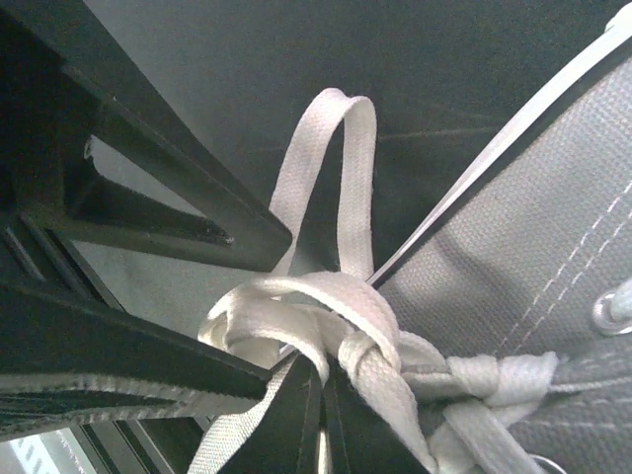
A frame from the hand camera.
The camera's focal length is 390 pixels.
Q: Verify: the surface at (x=494, y=89) has smaller depth from the camera than the surface at (x=78, y=106).
A: No
Q: I'm wondering how far the surface at (x=394, y=167) is from the surface at (x=207, y=188). Tell me briefly.
A: Taking depth into account, the surface at (x=207, y=188) and the surface at (x=394, y=167) are 5.8 centimetres apart.
Q: How far into the scene is the surface at (x=207, y=188), counting from the camera? Tell me briefly.
A: Relative to the camera, the surface at (x=207, y=188) sits at a depth of 8.9 centimetres.
